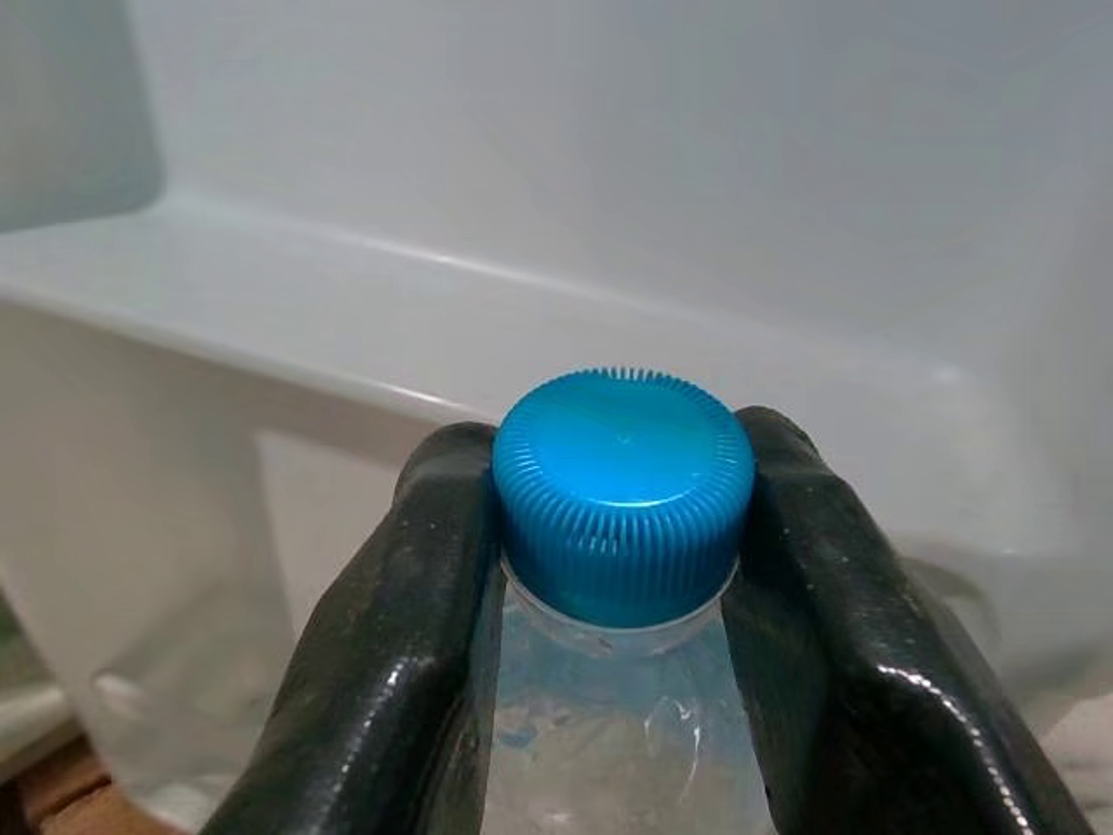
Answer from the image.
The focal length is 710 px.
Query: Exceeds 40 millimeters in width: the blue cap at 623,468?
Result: no
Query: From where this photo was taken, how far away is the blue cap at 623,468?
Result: about 3.0 inches
